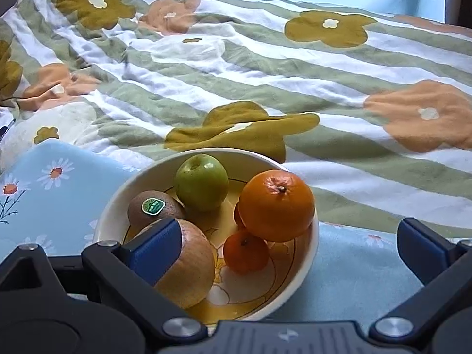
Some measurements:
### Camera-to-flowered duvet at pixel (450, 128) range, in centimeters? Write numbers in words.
seventy-one centimetres

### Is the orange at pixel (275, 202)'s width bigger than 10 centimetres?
no

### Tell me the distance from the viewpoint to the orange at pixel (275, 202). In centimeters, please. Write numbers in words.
twenty-seven centimetres

